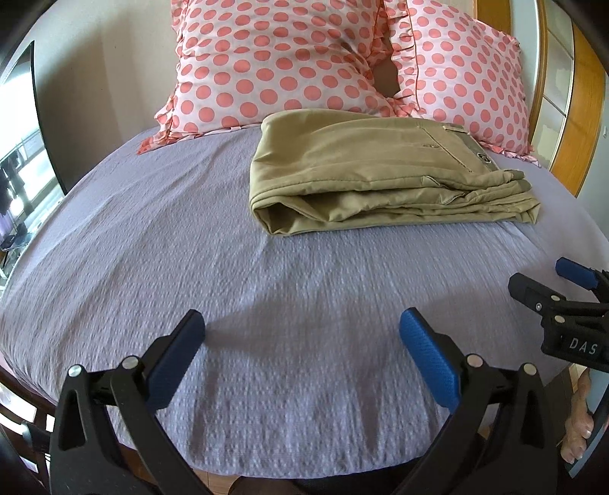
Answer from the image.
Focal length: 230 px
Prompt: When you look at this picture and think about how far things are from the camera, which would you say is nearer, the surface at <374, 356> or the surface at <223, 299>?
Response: surface at <374, 356>

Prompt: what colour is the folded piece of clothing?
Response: it's a khaki tan colour.

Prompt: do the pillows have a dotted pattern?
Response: yes, they do

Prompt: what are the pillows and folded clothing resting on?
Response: they're on a bed with a pale purple-grey sheet.

